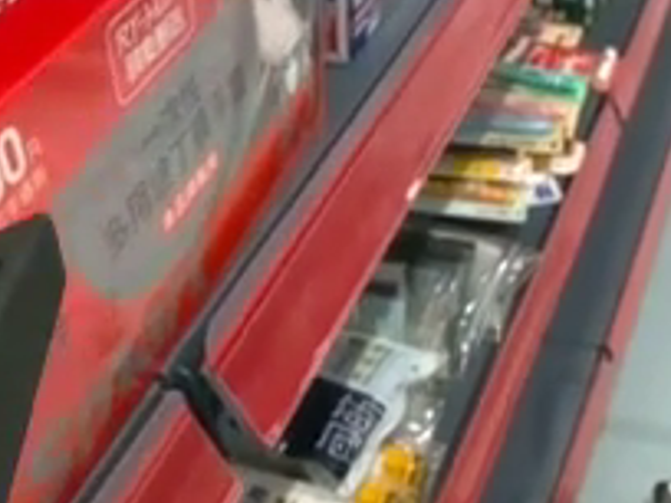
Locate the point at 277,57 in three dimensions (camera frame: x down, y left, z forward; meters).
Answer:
(-0.066, 0.019, 0.377)

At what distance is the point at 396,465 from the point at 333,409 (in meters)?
0.061

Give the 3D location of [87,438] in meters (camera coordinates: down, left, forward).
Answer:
(0.053, 0.069, 0.306)

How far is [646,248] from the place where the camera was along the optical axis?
4.907ft

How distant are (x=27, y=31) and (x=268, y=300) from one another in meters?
0.134

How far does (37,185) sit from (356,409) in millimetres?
488

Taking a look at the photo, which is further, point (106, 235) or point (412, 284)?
point (412, 284)

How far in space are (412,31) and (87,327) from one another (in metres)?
0.260

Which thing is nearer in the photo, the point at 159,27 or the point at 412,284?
the point at 159,27

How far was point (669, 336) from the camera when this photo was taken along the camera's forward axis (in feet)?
5.005

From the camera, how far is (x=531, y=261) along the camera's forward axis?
0.953m

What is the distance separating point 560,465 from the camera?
1.236 m

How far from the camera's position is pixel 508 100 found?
1.125m

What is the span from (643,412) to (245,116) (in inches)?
46.90

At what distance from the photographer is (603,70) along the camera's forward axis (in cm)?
118.4

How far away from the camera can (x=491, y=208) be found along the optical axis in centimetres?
100.3

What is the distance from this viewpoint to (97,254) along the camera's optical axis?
28.9 centimetres

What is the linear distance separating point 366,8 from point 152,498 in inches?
9.82

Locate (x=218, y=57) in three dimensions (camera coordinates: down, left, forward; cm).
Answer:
(-5.8, 3.5, 33.6)

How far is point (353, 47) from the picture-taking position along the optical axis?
478 mm
